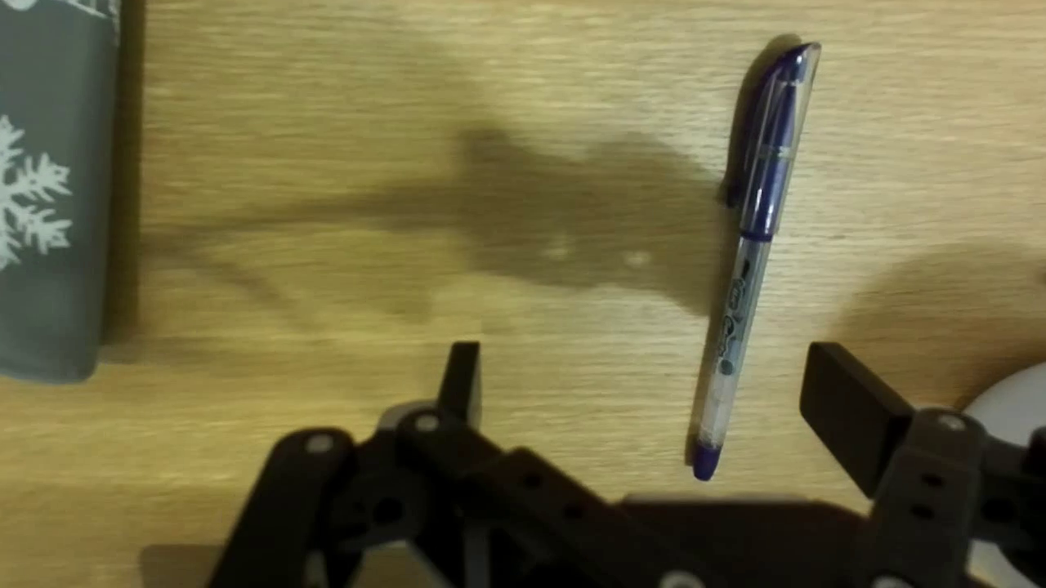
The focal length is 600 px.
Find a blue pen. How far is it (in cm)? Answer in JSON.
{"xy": [767, 196], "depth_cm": 17.2}
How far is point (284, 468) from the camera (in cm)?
10.0
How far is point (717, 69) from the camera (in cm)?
16.7
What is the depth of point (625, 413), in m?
0.21
